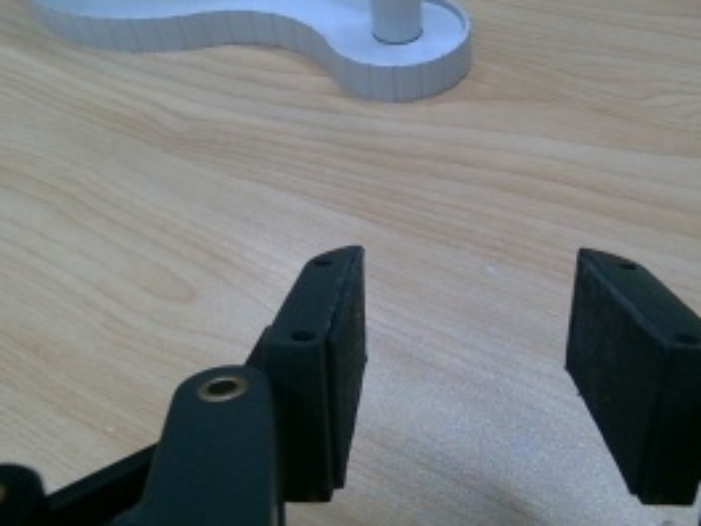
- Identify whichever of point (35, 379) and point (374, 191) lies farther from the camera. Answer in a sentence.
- Measured from the camera, the farther of point (35, 379) and point (374, 191) is point (374, 191).
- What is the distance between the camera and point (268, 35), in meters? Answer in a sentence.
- In this image, the depth of point (268, 35) is roughly 0.255 m.
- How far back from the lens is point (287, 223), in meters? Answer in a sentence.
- Point (287, 223) has a depth from the camera of 0.187 m.
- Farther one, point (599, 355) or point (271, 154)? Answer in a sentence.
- Of point (599, 355) and point (271, 154), the more remote from the camera is point (271, 154).
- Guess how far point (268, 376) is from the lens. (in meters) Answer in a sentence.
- Point (268, 376) lies at roughly 0.075 m from the camera.
